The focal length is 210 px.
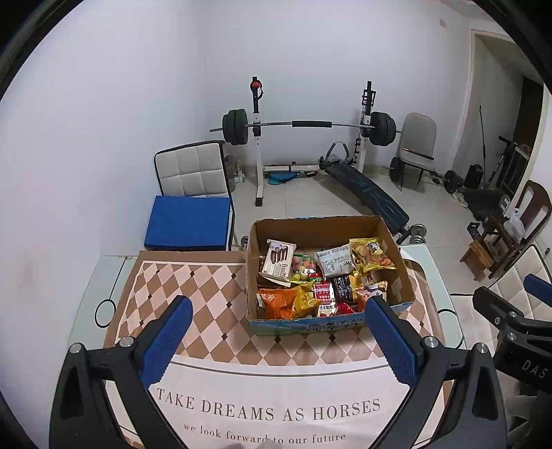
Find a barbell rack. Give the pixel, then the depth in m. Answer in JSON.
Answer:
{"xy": [310, 124], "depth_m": 1.619}

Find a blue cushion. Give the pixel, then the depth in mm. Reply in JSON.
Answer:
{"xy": [188, 222], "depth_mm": 995}

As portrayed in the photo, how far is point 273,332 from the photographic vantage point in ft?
1.338

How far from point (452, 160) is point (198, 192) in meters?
3.050

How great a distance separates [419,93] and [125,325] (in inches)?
110.29

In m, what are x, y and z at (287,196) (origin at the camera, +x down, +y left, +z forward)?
(-0.374, -0.096, 2.029)

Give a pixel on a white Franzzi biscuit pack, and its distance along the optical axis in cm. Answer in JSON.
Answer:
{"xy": [277, 264], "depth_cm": 49.9}

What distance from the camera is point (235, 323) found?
0.454 metres

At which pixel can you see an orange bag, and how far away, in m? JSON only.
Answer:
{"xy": [277, 302], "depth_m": 0.404}

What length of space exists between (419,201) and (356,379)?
221.7cm

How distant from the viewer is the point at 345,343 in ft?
1.331

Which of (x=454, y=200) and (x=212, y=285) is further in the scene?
(x=454, y=200)

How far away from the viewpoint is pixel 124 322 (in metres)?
0.435

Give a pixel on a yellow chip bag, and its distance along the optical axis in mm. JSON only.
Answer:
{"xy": [371, 254], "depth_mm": 463}

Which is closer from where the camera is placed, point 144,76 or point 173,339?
point 173,339

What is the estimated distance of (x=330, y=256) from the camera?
495 mm

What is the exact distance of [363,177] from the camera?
6.117ft

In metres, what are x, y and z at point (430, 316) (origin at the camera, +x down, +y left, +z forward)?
(0.212, -0.398, 0.416)

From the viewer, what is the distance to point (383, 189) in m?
2.084

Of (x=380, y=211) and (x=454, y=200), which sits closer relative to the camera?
(x=380, y=211)

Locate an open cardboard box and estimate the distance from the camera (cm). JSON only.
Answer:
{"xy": [317, 226], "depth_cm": 53.3}

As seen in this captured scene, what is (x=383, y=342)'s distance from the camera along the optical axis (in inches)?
3.31

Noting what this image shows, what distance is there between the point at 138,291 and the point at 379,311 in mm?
629
